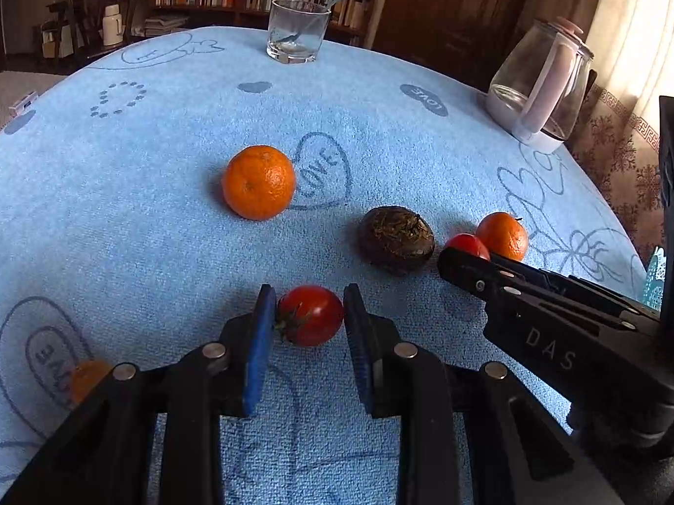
- Is the dark round fruit at (395, 238) too wide to grasp if the fingers open to 2 cm?
- yep
- In the camera's frame, what displacement brings the red tomato at (311, 313) to where the dark round fruit at (395, 238) is? Give left/right, up/down and forward/back. (in centimetres)
- 4.3 cm right; 2.6 cm up; 3.8 cm forward
